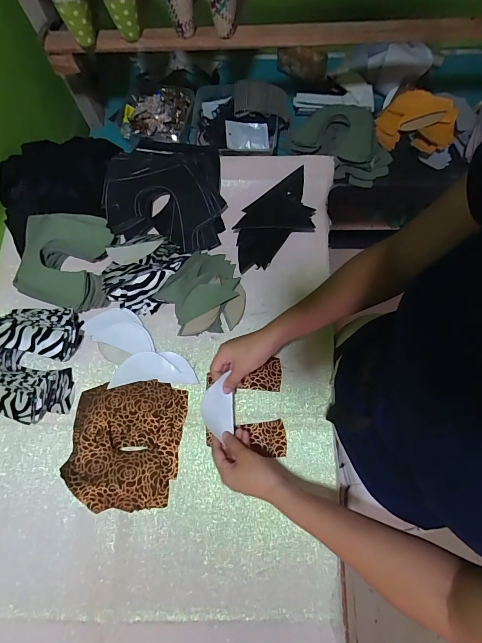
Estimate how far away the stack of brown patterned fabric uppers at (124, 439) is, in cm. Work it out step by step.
Edge pixels: (130, 384), (130, 512)
True span ≈ 19.7 cm
Span in pixels = 512 − 384 = 128 px
Focal length ≈ 340 px
Distance from the camera = focal length × true span ÷ span in pixels = 340 × 19.7 ÷ 128 = 52.3 cm
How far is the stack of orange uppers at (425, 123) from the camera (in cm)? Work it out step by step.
Edge pixels: (375, 121), (456, 121)
True span ≈ 18.9 cm
Span in pixels = 456 − 375 = 81 px
Distance from the camera = focal length × true span ÷ span in pixels = 340 × 18.9 ÷ 81 = 79.3 cm
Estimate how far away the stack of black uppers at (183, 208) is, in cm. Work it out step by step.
Edge pixels: (102, 204), (227, 204)
True span ≈ 23.6 cm
Span in pixels = 227 − 102 = 125 px
Distance from the camera = focal length × true span ÷ span in pixels = 340 × 23.6 ÷ 125 = 64.2 cm
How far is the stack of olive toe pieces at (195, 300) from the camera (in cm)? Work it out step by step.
Edge pixels: (154, 295), (245, 295)
True span ≈ 15.6 cm
Span in pixels = 245 − 154 = 91 px
Distance from the camera = focal length × true span ÷ span in pixels = 340 × 15.6 ÷ 91 = 58.3 cm
